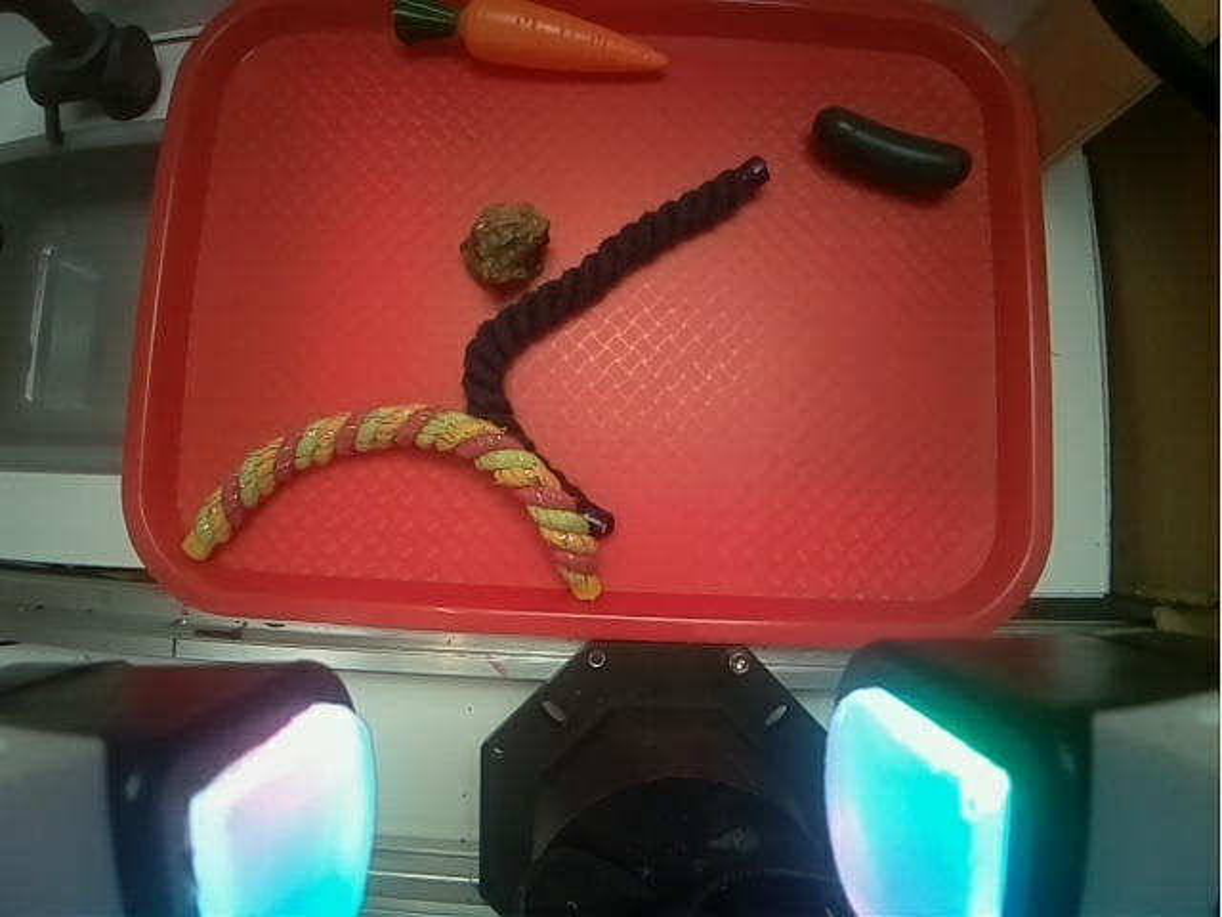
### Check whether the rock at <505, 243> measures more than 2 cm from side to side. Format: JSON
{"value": true}

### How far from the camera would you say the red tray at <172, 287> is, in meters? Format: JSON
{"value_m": 0.290}

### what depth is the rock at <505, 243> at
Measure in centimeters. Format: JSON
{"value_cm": 26.2}

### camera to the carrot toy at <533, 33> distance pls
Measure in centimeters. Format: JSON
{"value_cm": 27.8}

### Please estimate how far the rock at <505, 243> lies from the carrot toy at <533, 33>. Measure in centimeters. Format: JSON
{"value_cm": 10.7}

